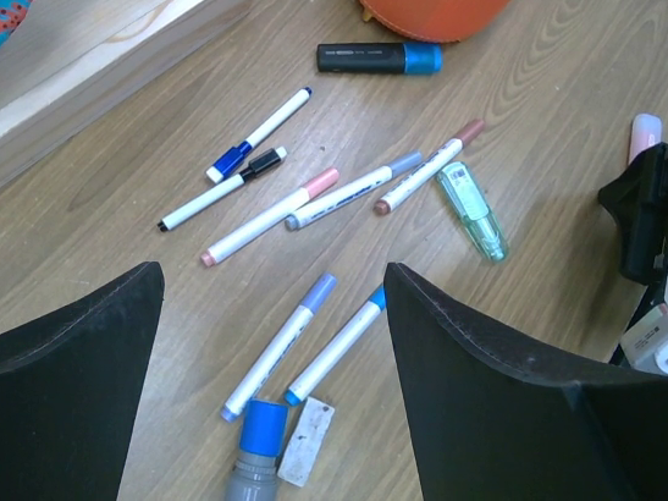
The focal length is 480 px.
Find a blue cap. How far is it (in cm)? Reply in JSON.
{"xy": [260, 434], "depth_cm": 30.3}
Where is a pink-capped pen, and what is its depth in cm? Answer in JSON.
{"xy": [326, 180], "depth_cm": 37.3}
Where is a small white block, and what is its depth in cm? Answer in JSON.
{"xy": [307, 439], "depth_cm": 32.0}
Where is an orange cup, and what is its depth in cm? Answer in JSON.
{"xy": [431, 0], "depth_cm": 35.5}
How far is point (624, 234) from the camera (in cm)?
34.5
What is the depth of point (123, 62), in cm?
33.9
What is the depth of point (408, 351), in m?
0.122
